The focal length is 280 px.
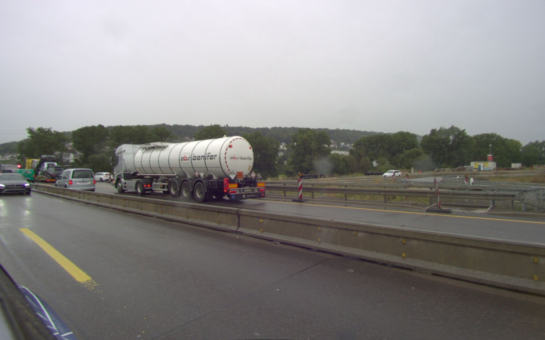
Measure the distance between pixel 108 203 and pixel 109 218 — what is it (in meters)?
3.21

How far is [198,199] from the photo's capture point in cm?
1482

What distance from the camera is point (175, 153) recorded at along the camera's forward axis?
16526mm

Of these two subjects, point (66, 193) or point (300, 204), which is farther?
point (66, 193)

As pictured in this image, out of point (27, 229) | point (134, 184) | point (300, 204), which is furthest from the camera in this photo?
point (134, 184)

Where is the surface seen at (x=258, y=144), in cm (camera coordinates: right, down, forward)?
(-48, -121, 1442)

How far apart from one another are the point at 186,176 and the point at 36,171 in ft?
135

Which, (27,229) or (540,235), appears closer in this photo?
(540,235)

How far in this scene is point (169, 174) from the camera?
1759 centimetres

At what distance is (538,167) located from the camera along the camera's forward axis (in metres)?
74.7

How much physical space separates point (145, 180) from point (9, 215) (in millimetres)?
11479

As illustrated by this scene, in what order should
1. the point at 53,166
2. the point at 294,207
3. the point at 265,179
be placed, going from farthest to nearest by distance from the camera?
1. the point at 53,166
2. the point at 265,179
3. the point at 294,207

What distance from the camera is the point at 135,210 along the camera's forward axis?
10.4m

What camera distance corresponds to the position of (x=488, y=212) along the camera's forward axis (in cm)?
992

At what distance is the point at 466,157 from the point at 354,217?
50.8ft

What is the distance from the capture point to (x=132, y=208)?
10.7 meters

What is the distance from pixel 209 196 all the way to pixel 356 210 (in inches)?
282

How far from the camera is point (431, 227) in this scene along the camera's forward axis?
12.0 metres

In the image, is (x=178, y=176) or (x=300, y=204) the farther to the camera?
(x=178, y=176)

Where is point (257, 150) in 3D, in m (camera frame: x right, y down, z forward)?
(-0.56, -0.90, 14.07)

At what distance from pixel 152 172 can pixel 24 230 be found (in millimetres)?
11471

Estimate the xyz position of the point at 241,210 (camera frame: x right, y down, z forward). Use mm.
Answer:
(-1080, 1621, 11271)

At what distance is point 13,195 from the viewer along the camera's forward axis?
20201mm
